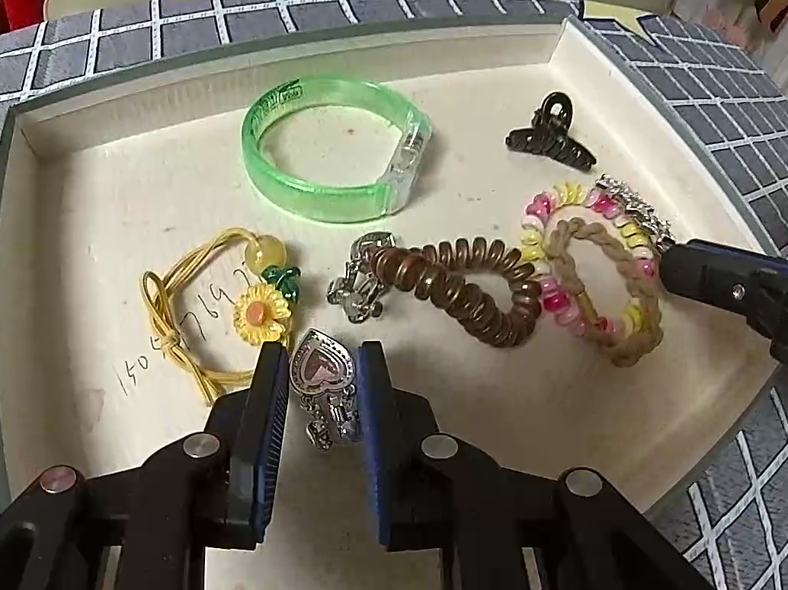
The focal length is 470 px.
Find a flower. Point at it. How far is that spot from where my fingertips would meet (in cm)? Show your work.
Where the fingertips would meet: at (323, 358), depth ~ 13.1 cm
Flower: at (261, 311), depth ~ 13.7 cm
Forward = object depth - fingertip depth = 13.7 - 13.1 = 0.6 cm
Right of the fingertips ~ -1.8 cm
Down from the fingertips ~ -1.2 cm
Straight-line distance = sqrt(forward**2 + right**2 + down**2) = sqrt(0.6**2 + (-1.8)**2 + (-1.2)**2) = 2.2 cm
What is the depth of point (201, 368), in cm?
12.9
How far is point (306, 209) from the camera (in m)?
0.164
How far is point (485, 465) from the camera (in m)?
0.072
